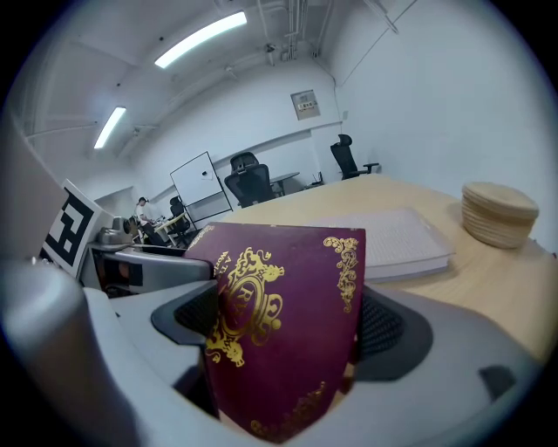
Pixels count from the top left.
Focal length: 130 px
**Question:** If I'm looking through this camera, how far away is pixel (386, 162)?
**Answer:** Maybe 57.3 in.

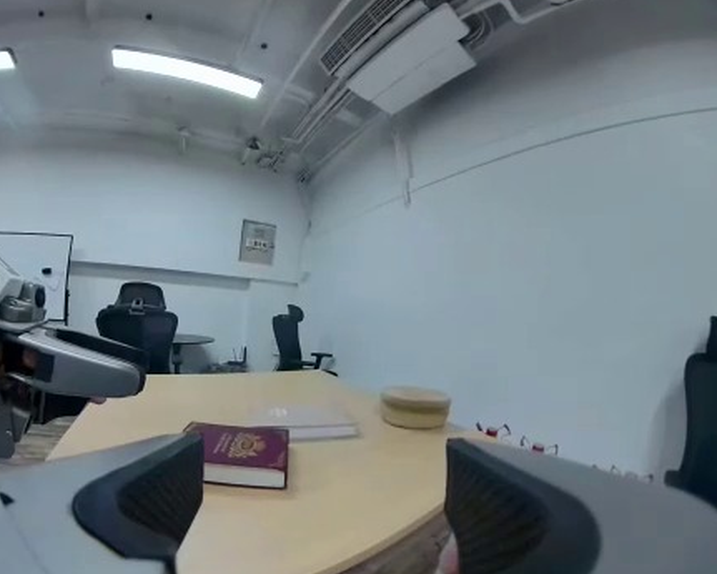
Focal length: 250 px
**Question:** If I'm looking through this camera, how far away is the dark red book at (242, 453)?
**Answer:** Maybe 13.7 in.

